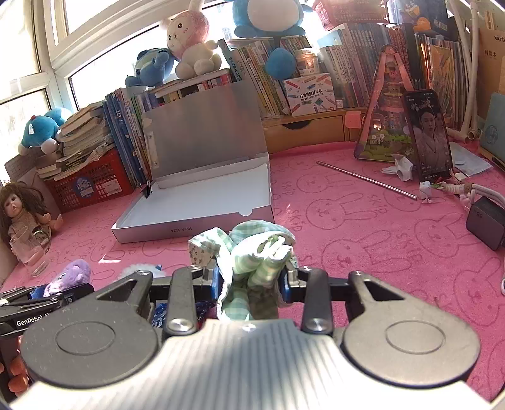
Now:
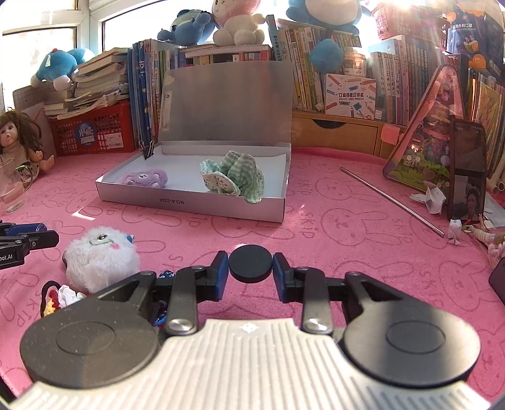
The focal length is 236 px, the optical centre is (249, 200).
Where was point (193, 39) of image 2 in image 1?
[158, 78]
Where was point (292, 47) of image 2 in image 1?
[248, 63]
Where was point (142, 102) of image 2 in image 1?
[128, 147]
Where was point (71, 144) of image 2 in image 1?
[72, 199]
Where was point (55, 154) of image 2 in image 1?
[60, 212]
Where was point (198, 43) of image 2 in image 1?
[163, 80]
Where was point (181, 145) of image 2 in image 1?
[174, 178]
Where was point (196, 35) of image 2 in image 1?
[160, 74]
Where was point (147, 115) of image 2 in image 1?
[136, 157]
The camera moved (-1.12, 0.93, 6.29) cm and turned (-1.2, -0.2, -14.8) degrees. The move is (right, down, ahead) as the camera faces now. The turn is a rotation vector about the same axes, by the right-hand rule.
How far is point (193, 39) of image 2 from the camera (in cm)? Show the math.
Same point in image 1: (158, 78)
Lens distortion: too large to triangulate
Depth by eye: about 49.4 cm
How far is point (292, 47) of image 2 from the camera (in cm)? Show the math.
Same point in image 1: (248, 63)
Lens distortion: too large to triangulate
Depth by eye: about 47.2 cm
